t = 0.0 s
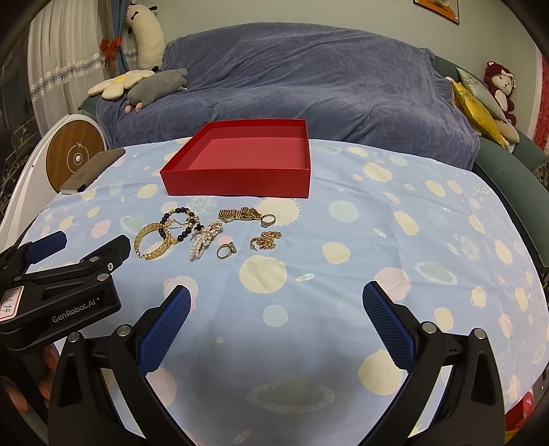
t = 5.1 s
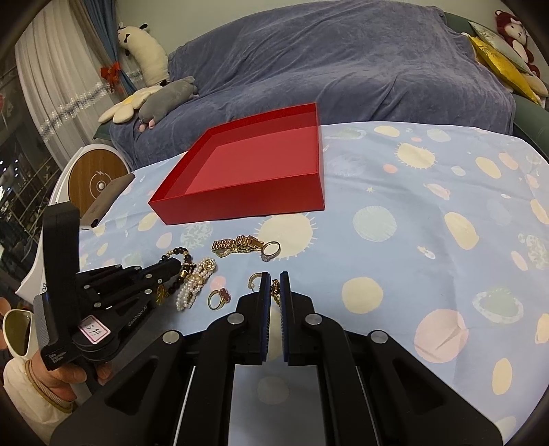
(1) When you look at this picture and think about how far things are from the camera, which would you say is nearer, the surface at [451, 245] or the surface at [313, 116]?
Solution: surface at [451, 245]
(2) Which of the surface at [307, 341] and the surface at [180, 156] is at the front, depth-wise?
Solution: surface at [307, 341]
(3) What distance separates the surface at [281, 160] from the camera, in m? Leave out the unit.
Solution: 0.326
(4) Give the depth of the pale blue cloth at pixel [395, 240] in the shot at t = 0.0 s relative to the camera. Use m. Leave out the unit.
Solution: 0.253
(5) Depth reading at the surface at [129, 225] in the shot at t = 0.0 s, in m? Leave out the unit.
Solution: 0.282
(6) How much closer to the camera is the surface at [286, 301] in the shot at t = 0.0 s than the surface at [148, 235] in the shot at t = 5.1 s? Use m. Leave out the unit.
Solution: 0.095
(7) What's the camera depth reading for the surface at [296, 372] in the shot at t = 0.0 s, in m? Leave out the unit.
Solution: 0.149
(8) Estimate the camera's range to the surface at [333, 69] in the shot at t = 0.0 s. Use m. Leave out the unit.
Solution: 0.966
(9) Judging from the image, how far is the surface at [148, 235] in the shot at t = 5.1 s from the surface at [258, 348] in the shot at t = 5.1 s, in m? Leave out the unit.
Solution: 0.304
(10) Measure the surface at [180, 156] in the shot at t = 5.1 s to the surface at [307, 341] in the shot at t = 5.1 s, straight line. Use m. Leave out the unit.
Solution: 0.514
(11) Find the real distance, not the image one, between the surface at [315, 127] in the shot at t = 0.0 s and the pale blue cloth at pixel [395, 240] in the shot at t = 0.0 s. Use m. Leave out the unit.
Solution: 0.712
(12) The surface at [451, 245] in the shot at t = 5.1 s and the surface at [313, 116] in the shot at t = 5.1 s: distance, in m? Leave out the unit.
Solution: 0.327
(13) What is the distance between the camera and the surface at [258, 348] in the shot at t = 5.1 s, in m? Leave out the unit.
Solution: 0.068
